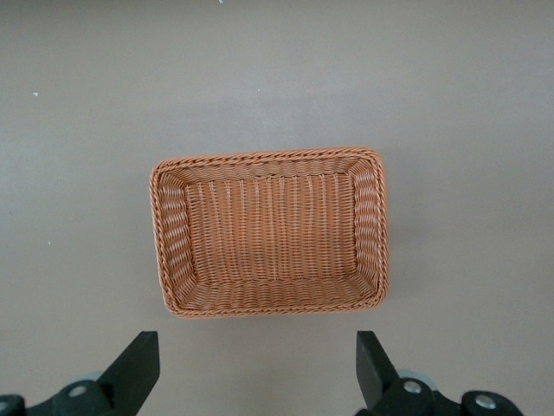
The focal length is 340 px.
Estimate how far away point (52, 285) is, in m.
0.57
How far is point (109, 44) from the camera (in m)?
0.52
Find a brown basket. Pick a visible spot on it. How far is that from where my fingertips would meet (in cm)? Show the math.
Where the fingertips would meet: pixel (258, 338), depth ≈ 16.4 cm
Brown basket: pixel (264, 233), depth ≈ 55.1 cm
Forward = object depth - fingertip depth = 55.1 - 16.4 = 38.7 cm
Right of the fingertips ≈ -1.5 cm
Down from the fingertips ≈ -2.7 cm
Straight-line distance = √(forward² + right² + down²) = √(38.7² + (-1.5)² + (-2.7)²) = 38.8 cm
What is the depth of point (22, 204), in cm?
55.7
